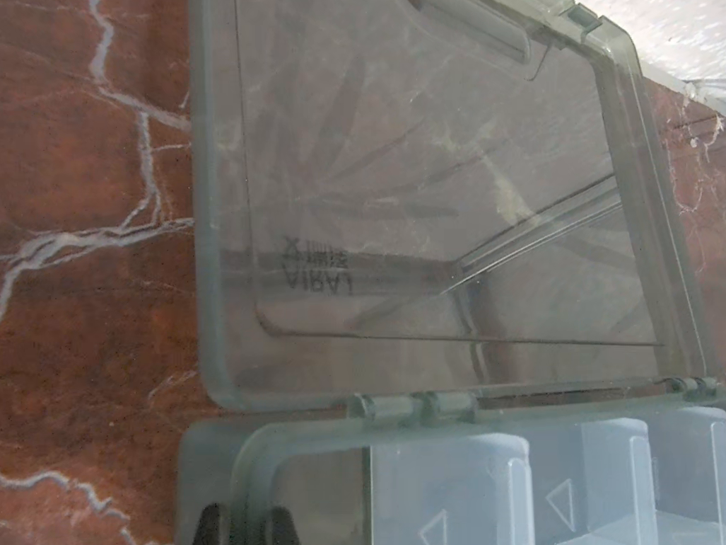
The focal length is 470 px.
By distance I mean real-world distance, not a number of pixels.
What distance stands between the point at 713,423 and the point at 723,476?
0.019m

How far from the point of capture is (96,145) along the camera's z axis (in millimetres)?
123

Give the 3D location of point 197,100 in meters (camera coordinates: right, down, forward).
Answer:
(-0.054, -0.052, 0.145)

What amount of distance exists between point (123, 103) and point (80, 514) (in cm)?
10.8

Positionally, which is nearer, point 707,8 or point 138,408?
point 138,408

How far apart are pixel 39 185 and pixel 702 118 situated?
1.665 feet

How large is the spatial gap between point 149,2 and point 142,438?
0.125 meters

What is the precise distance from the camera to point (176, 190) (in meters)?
0.139

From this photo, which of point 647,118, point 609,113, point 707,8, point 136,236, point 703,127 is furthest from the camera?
point 703,127

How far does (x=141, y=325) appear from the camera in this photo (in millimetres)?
128

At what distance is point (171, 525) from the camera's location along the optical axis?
0.128 meters

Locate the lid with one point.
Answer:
(429,175)

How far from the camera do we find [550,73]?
11.35 inches

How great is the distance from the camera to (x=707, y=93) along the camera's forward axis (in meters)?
0.505

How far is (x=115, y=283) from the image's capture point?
4.87 inches

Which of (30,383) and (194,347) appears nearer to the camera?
(30,383)

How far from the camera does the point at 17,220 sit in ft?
0.353

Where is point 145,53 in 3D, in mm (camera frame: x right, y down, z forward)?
(-68, -64, 136)
